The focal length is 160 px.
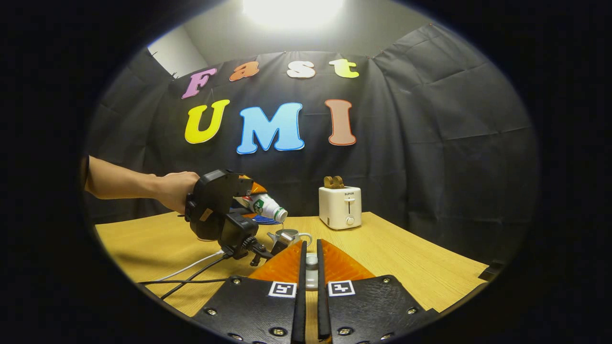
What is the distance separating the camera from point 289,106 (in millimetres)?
752

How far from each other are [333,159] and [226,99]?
78.9cm

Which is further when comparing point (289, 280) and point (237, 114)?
point (237, 114)

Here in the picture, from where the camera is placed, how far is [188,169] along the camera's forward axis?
69.5 cm

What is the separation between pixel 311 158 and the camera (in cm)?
73.3

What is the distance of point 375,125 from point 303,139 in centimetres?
39.8

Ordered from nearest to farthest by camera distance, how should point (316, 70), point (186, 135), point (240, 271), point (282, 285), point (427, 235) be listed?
point (282, 285)
point (240, 271)
point (427, 235)
point (186, 135)
point (316, 70)

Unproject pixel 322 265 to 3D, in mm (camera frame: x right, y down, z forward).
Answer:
(11, 73, 92)

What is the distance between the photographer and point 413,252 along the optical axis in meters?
0.241

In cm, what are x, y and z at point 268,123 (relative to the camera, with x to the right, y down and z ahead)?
(-20.6, -31.8, 74.0)

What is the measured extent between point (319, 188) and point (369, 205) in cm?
28.3

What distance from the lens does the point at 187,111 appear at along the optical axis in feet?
2.361

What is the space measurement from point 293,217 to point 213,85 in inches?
46.28

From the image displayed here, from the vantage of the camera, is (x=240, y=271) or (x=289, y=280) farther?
(x=240, y=271)

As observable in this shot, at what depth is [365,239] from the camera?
0.381 meters

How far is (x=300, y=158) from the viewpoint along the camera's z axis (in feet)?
2.404

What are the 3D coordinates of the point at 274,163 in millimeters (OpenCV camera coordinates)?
(-163, -70, 729)

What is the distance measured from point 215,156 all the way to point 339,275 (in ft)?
2.788

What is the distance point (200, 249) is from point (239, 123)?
2.355ft

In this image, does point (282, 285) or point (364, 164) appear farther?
point (364, 164)

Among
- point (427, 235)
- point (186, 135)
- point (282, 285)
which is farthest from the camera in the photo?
point (186, 135)

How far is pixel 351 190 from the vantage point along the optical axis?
1.601 ft

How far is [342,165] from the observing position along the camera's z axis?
744 mm
